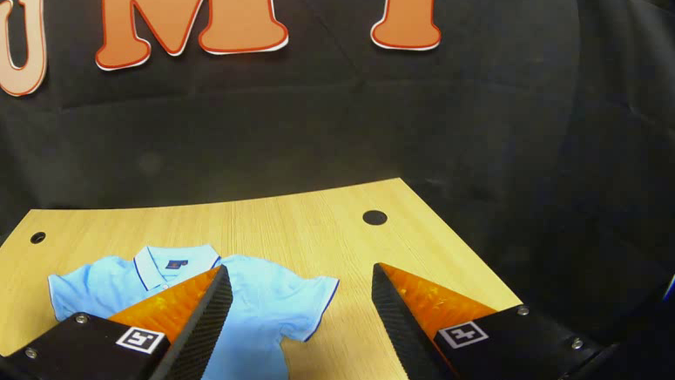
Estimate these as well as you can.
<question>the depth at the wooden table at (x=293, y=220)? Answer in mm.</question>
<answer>Around 580mm</answer>
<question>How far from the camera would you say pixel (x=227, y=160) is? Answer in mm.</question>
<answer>Around 556mm</answer>
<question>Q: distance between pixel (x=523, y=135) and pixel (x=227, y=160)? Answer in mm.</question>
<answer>Around 683mm</answer>
